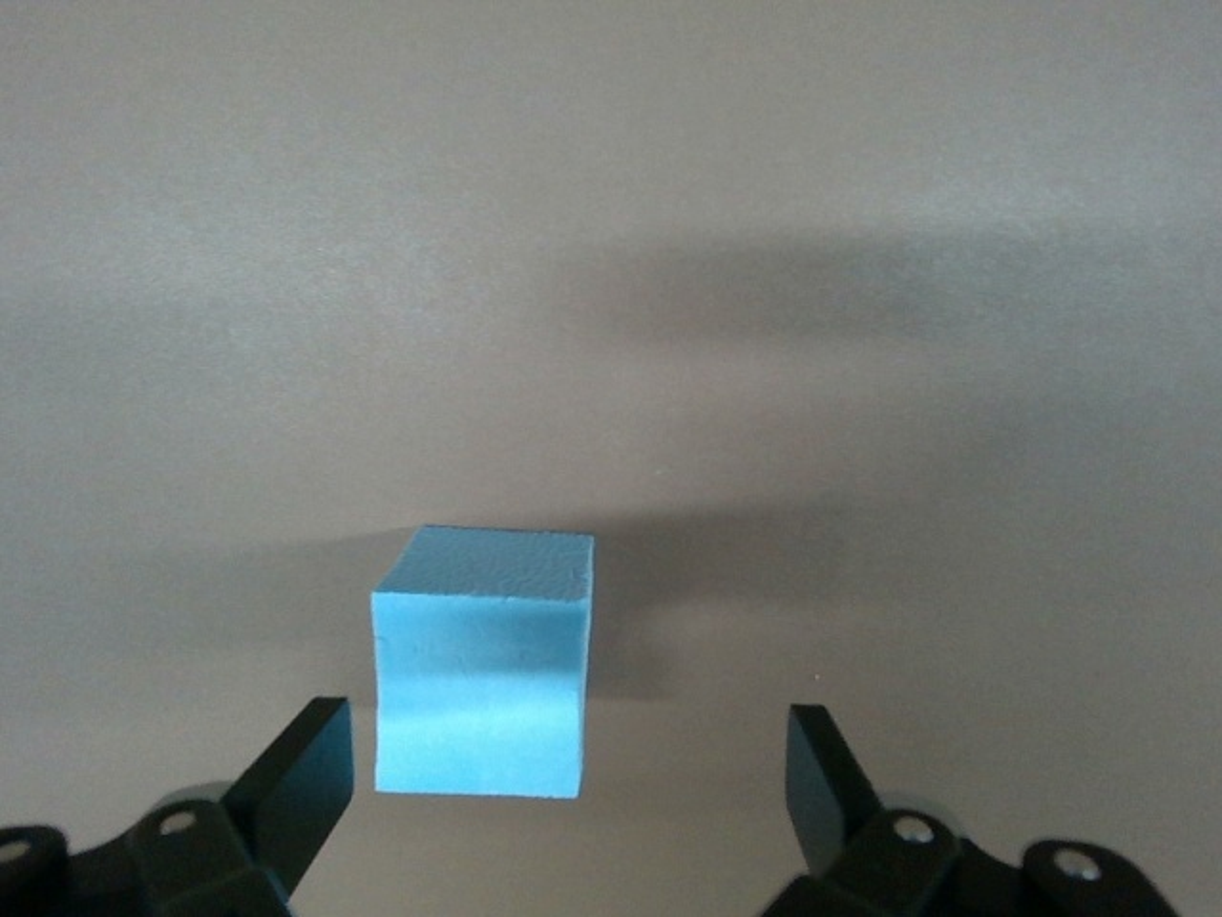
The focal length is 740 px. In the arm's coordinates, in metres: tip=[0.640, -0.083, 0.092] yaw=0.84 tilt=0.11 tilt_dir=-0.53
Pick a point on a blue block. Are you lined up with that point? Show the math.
Blue block: at (478, 671)
Where the gripper would land: (575, 673)
Offset right in the image ≈ -0.025 m
Offset up in the image ≈ 0.001 m
Image right, in the arm's axes = (cos(yaw), sin(yaw)) = (cos(0.84), sin(0.84)) = (0.667, 0.745)
Image up, in the arm's axes = (-sin(yaw), cos(yaw)) = (-0.745, 0.667)
Move = offset right × image right + offset up × image up = -0.025 × (0.667, 0.745) + 0.001 × (-0.745, 0.667) = (-0.017, -0.018) m
New position = tip + move = (0.640, -0.083) + (-0.017, -0.018) = (0.623, -0.101) m
Distance to move = √((-0.017)² + (-0.018)²) = 0.025 m
Lined up (within 0.02 m)? 0.025 ≥ 0.02, so no
